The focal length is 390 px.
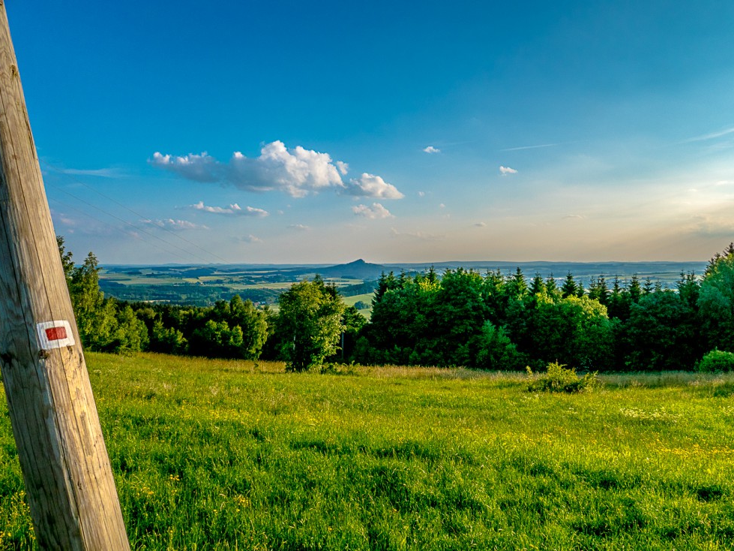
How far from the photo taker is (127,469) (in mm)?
5616

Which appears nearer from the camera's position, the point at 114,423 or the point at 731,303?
the point at 114,423

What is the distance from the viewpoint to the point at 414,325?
5444 cm

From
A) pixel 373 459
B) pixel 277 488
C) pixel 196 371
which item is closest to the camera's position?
pixel 277 488

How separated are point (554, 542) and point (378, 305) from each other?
56.8 metres

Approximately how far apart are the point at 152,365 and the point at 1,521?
68.3ft

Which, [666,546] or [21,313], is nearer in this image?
[21,313]

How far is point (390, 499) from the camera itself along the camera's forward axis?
4.97 m

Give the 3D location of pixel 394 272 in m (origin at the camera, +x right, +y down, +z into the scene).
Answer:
(5.63, -0.64, 77.24)

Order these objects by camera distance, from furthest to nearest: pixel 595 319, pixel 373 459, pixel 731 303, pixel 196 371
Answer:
pixel 595 319 > pixel 731 303 > pixel 196 371 > pixel 373 459

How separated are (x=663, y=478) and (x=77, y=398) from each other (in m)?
7.40

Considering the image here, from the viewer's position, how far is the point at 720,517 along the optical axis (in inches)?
182

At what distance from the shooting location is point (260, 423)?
7.93 m

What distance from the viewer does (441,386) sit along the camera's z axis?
19.7 meters

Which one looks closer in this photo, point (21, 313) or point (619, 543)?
point (21, 313)

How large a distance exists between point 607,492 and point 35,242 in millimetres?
6691

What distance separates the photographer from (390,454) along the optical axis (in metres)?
6.51

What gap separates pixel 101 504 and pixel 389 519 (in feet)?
11.0

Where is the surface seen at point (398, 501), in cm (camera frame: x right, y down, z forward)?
(40, 286, 489)

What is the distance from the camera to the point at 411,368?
27.2 meters

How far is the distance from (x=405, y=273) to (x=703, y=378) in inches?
2125

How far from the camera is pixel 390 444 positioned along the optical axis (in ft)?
22.4

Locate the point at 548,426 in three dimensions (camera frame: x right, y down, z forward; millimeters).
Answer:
(5234, 4332, 10989)
